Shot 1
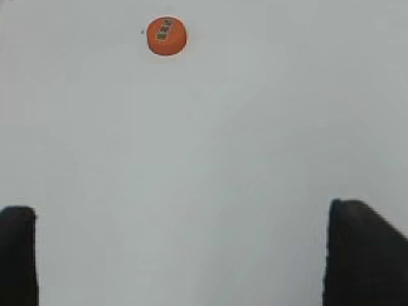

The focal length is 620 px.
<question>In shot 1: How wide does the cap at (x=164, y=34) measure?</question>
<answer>1.1 inches</answer>
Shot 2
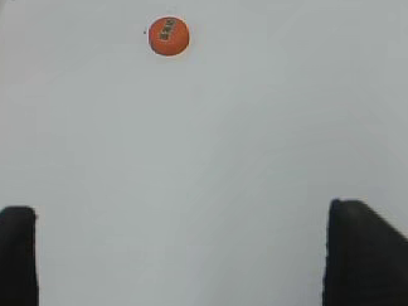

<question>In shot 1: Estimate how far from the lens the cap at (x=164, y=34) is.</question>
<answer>17.5 inches</answer>
